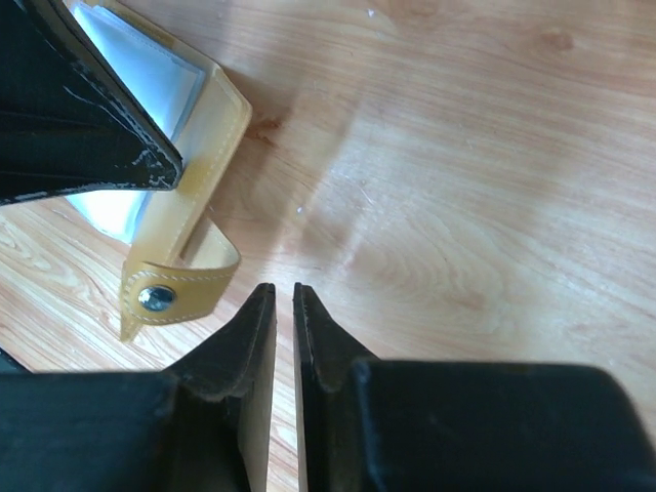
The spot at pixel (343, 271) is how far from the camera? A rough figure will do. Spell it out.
Seven inches.

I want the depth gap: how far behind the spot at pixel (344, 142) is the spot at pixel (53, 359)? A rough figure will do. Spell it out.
Four inches.

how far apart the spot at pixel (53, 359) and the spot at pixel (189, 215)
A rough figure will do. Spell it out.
Eight inches.

